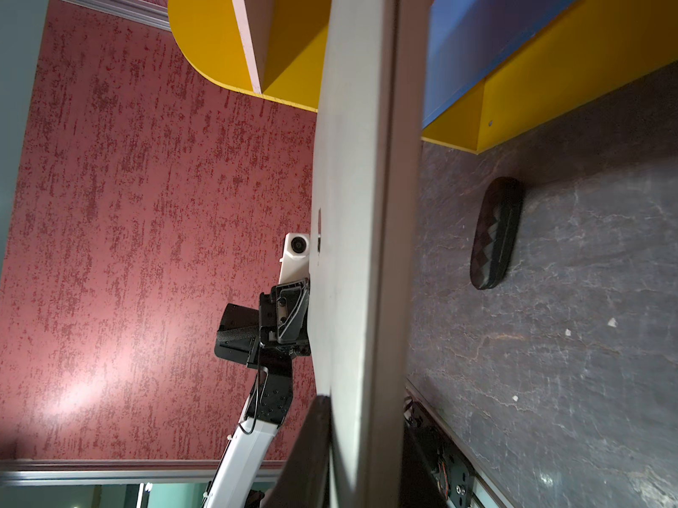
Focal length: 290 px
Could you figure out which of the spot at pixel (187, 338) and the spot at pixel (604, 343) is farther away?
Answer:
The spot at pixel (187, 338).
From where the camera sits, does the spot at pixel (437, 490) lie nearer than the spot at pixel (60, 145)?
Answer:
Yep.
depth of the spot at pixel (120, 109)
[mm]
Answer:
712 millimetres.
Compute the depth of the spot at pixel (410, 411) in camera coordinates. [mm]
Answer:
621 millimetres.
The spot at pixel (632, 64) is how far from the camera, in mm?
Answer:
274 millimetres.
